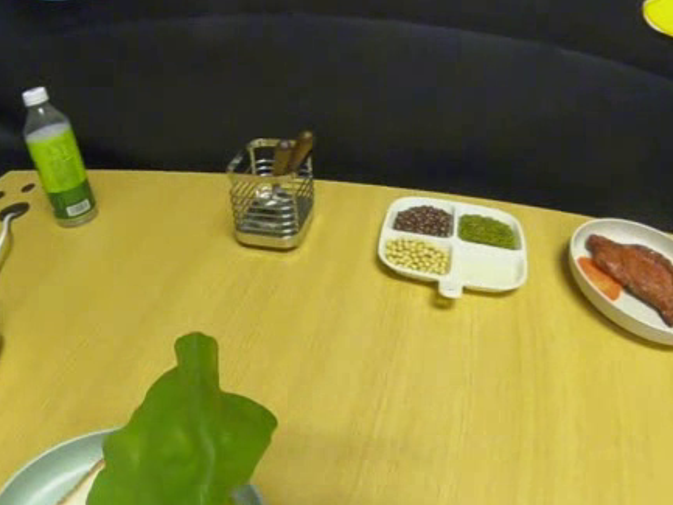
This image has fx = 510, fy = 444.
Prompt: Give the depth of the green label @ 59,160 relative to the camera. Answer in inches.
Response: 22

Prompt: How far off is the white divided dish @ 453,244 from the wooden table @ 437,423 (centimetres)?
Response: 24

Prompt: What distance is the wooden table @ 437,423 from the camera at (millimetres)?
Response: 370

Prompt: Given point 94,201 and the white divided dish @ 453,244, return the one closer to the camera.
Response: white divided dish @ 453,244

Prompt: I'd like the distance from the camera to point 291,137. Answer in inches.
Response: 29

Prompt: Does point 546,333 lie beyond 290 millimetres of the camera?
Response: Yep

